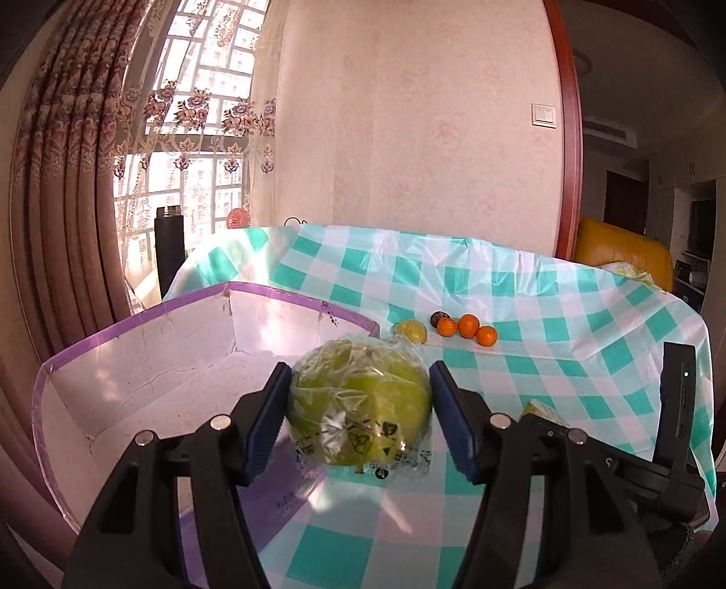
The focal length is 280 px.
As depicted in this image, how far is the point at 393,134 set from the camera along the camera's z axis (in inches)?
39.89

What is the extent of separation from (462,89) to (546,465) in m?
1.162

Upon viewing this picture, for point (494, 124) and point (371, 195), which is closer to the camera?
point (494, 124)

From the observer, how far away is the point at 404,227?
3.648 ft

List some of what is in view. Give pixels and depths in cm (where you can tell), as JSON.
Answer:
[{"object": "orange sofa", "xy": [622, 254]}, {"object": "dark bottle", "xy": [169, 254], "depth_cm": 44.5}, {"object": "teal-and-white checked tablecloth", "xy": [522, 295], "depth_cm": 54.6}, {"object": "purple-edged white box", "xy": [136, 363], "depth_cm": 25.5}]

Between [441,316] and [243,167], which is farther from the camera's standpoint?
[243,167]

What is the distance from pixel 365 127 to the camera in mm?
1014

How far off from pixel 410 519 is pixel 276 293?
11.83 inches

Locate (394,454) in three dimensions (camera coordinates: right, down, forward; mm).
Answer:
(11, 52, 82)

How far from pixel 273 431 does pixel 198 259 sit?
36.1cm

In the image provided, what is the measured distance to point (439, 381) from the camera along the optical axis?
9.8 centimetres

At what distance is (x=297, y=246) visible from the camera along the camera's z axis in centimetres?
58.7

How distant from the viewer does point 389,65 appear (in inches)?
35.41

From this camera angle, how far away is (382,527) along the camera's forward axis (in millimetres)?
176

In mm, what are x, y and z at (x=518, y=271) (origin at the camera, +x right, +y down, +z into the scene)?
(346, -59, 551)

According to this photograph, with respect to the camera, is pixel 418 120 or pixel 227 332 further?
pixel 418 120

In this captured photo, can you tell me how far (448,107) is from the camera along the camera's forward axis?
33.44 inches

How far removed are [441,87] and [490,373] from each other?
1.044 meters
